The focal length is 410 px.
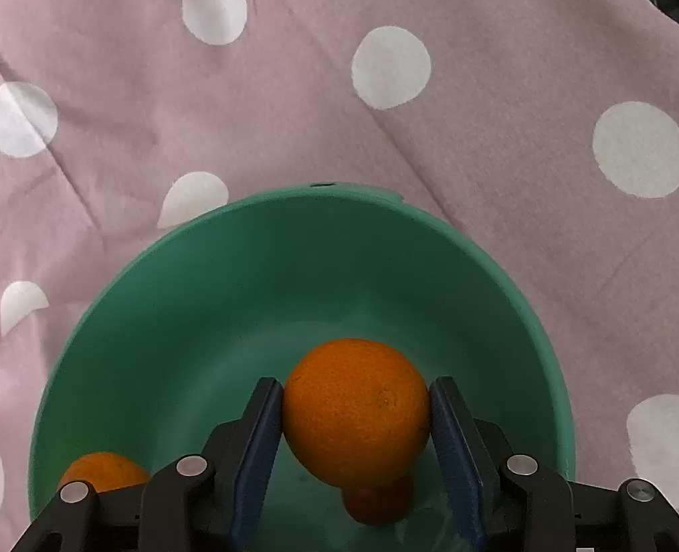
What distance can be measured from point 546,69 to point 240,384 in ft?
0.929

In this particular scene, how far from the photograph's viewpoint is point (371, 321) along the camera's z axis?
200mm

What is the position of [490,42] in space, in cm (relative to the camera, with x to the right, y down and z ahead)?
(10.7, -17.0, 25.0)

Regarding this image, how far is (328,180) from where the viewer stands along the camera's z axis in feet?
1.016

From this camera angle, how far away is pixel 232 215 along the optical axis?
18.0 centimetres

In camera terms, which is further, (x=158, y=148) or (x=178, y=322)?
(x=158, y=148)

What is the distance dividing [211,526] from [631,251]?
252mm

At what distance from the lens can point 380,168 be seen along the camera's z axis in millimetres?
294

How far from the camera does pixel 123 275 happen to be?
6.81 inches

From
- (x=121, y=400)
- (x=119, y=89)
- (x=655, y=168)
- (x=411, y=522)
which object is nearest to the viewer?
(x=411, y=522)

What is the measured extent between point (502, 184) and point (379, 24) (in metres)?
0.160

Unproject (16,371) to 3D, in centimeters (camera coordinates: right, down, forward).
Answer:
(-26.8, 7.7, 25.7)

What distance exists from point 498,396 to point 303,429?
7.3 cm

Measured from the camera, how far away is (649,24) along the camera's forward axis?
18.7cm

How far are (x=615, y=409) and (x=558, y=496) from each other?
0.153 m

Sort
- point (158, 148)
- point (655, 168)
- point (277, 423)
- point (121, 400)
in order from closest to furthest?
point (277, 423)
point (121, 400)
point (655, 168)
point (158, 148)

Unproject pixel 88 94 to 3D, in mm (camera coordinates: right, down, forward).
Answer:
(-212, -152, 275)

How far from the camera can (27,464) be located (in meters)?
0.220

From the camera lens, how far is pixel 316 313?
21.2 centimetres

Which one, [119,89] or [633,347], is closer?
[633,347]

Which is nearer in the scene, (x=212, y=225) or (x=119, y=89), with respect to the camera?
(x=212, y=225)

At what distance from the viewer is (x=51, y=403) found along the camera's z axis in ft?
0.477

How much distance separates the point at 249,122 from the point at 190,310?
198 millimetres
